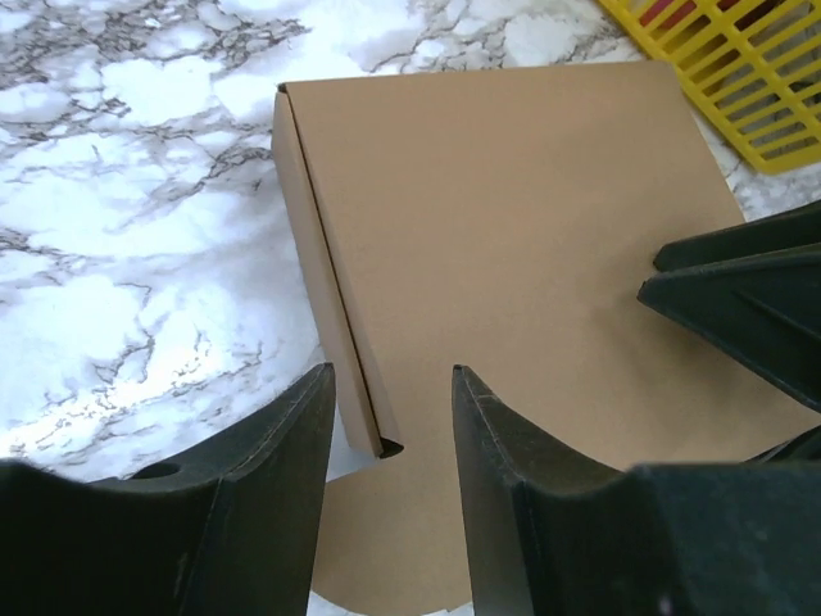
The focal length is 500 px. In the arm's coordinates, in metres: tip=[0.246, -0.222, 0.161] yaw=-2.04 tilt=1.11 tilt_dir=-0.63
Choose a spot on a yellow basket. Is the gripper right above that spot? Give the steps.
Yellow basket: at (745, 57)
Where the gripper would land: (351, 391)
Error right in the picture ≈ 0.275 m
Error up in the picture ≈ 0.236 m
Picture right, in the arm's axes = (cos(yaw), sin(yaw)) = (cos(-2.04), sin(-2.04)) = (-0.452, -0.892)
Picture up, in the arm's axes = (-sin(yaw), cos(yaw)) = (0.892, -0.452)
Move = error right × picture right + error up × picture up = 0.275 × (-0.452, -0.892) + 0.236 × (0.892, -0.452) = (0.086, -0.352) m
Target = tip + move = (0.246, -0.222) + (0.086, -0.352) = (0.332, -0.574) m
Distance to move = √(0.086² + (-0.352)²) = 0.362 m
Lined up (within 0.02 m)? 0.362 ≥ 0.02, so no
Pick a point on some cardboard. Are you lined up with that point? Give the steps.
Cardboard: at (482, 217)
Where the gripper would land: (351, 391)
Error right in the picture ≈ 0.060 m
Error up in the picture ≈ 0.082 m
Picture right, in the arm's axes = (cos(yaw), sin(yaw)) = (cos(-2.04), sin(-2.04)) = (-0.452, -0.892)
Picture up, in the arm's axes = (-sin(yaw), cos(yaw)) = (0.892, -0.452)
Move = error right × picture right + error up × picture up = 0.060 × (-0.452, -0.892) + 0.082 × (0.892, -0.452) = (0.046, -0.091) m
Target = tip + move = (0.246, -0.222) + (0.046, -0.091) = (0.292, -0.313) m
Distance to move = √(0.046² + (-0.091)²) = 0.102 m
Lined up (within 0.02 m)? 0.102 ≥ 0.02, so no
